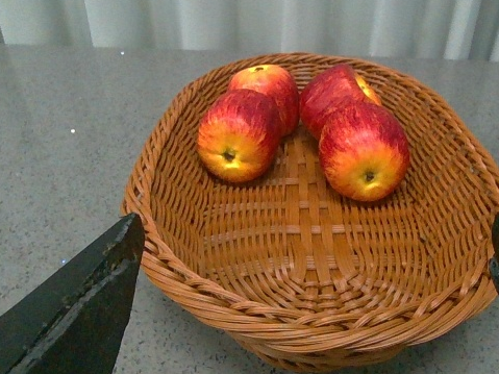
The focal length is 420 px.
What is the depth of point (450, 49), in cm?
64.7
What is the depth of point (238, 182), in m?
0.325
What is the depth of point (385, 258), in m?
0.265
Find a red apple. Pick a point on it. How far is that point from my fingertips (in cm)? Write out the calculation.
Where the fingertips would meet: at (309, 220), depth ≈ 10.2 cm
Red apple: at (240, 126), depth ≈ 30.1 cm
Ahead = object depth - fingertip depth = 30.1 - 10.2 = 19.9 cm
Right of the fingertips ≈ -3.3 cm
Down from the fingertips ≈ -2.6 cm
Total distance = √(ahead² + right² + down²) = √(19.9² + (-3.3)² + (-2.6)²) = 20.3 cm
